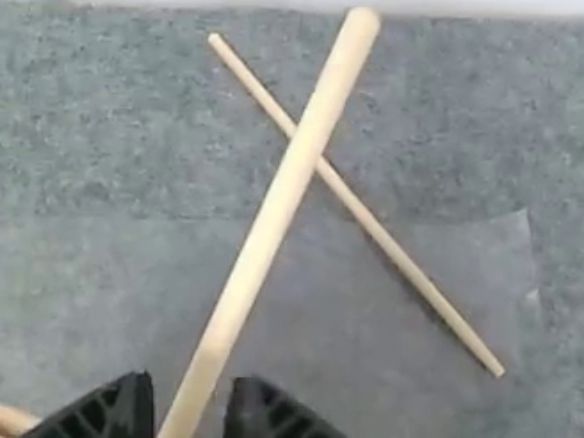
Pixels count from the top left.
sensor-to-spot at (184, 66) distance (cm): 36.6
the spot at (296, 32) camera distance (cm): 38.1
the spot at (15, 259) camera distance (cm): 32.0
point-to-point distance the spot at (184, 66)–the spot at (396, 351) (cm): 15.6
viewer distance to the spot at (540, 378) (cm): 33.7
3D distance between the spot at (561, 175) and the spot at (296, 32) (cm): 13.4
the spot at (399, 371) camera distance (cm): 32.9
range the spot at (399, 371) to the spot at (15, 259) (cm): 16.2
